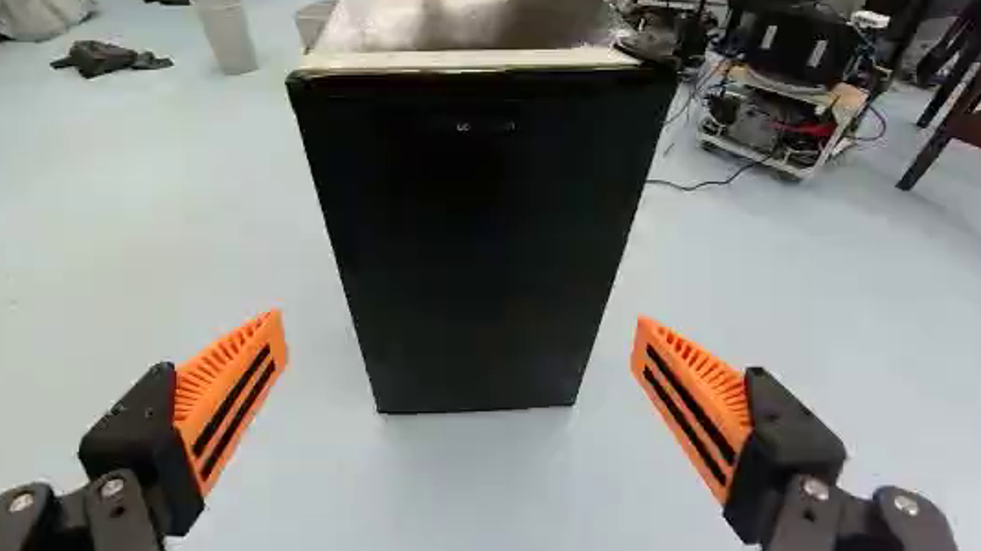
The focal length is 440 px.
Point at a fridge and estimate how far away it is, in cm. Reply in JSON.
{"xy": [473, 201], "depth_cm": 62.4}
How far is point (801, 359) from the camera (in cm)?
112.1
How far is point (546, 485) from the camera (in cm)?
88.5
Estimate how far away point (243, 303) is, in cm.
126.0
